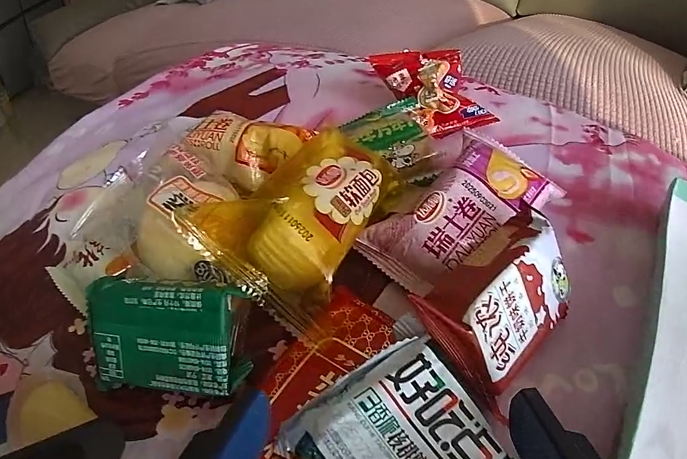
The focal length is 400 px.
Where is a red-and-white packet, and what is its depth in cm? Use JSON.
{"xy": [495, 308], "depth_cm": 13.1}
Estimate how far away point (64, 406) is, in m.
0.11
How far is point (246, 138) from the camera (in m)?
0.20
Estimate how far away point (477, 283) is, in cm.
13.4
